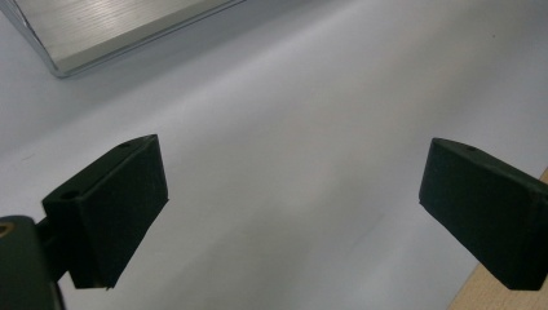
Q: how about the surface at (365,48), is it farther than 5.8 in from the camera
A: yep
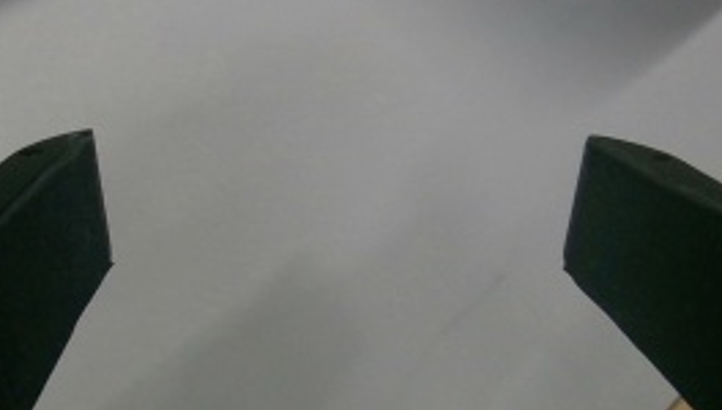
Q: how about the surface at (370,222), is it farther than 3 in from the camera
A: yep
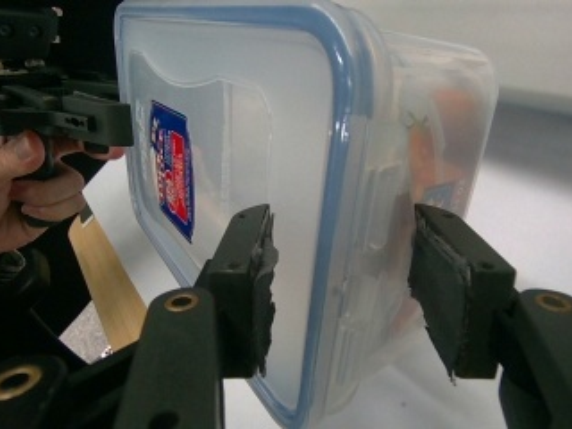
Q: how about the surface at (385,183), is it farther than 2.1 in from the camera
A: yep
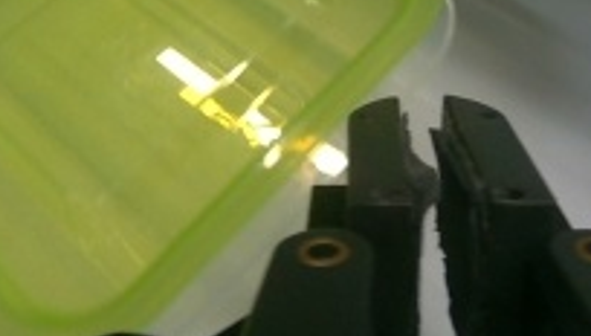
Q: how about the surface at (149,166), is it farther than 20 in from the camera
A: nope
